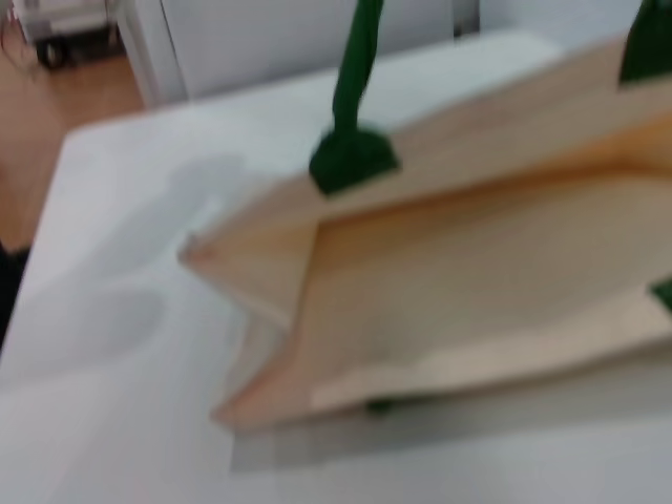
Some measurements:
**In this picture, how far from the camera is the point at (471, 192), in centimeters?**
around 47.8 centimeters

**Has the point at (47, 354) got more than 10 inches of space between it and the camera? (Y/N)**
Y

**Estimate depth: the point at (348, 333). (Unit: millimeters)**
around 379 millimeters

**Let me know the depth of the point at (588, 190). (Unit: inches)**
around 17.5 inches

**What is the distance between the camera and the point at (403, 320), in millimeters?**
around 379 millimeters

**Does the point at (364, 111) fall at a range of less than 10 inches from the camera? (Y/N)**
N

